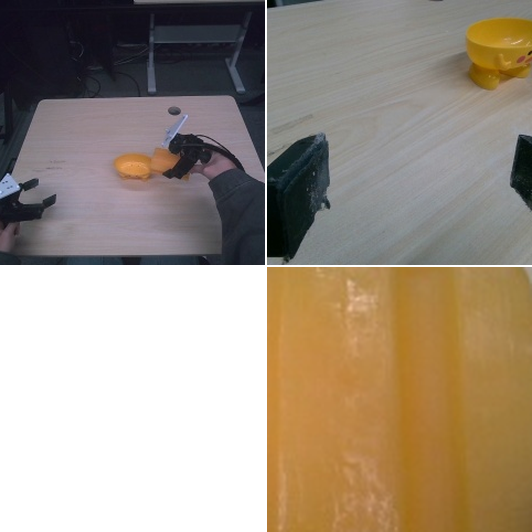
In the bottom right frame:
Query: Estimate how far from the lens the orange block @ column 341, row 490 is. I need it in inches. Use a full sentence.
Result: The depth of the orange block @ column 341, row 490 is 3.0 inches.
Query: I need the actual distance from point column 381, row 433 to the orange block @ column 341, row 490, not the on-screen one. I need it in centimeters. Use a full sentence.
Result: The Euclidean distance from point column 381, row 433 to the orange block @ column 341, row 490 measures 1.1 centimeters.
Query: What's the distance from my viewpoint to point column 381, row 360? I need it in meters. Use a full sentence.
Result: The range from the camera to point column 381, row 360 is 0.084 meters.
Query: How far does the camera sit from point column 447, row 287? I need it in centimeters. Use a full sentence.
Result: The distance between the lens and point column 447, row 287 is 9.2 centimeters.
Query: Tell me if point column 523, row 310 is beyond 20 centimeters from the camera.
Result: Nope
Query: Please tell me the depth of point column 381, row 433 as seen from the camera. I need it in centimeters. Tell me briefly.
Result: The depth of point column 381, row 433 is 8.0 centimeters.
